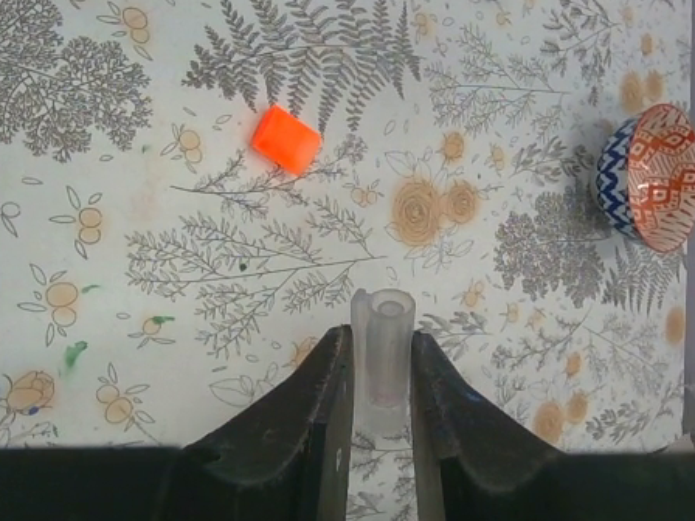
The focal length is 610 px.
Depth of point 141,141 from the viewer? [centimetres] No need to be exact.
Approximately 30 centimetres
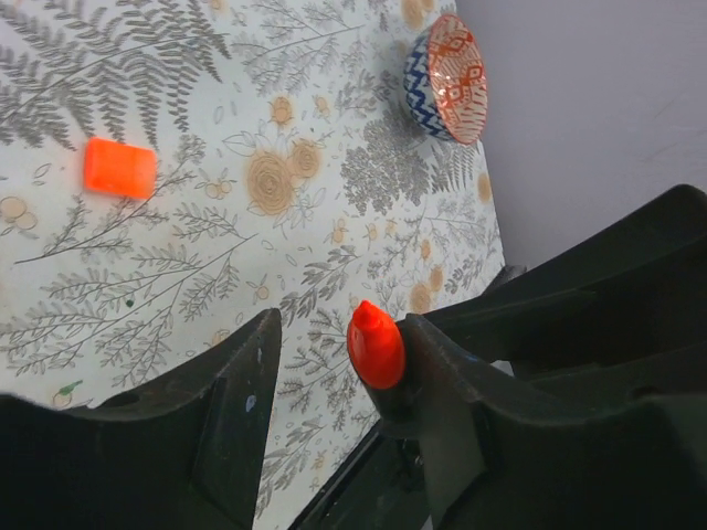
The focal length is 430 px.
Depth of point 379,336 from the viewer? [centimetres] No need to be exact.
Approximately 12 centimetres
